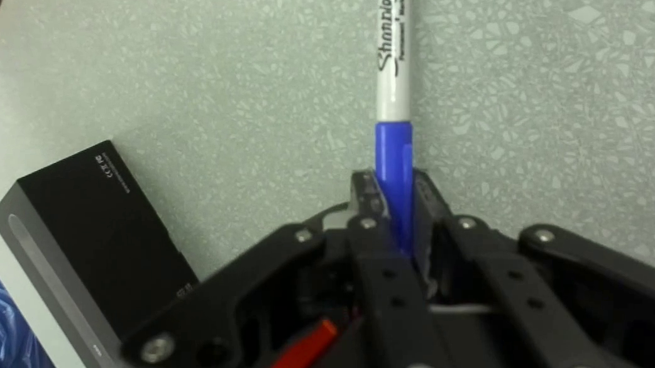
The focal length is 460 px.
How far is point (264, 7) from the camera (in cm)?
24.1
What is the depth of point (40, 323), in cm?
70.9
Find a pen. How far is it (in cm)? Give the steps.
Location: (395, 44)
Opposite edges: (376, 84), (410, 85)
Size in the image = sqrt((410 - 376)^2 + (85 - 84)^2) = 34 px
True size ≈ 1.2 cm
Distance from the camera = focal length * true size / size in the image = 460 * 1.2 / 34 = 16.2 cm
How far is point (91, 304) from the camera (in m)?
0.335
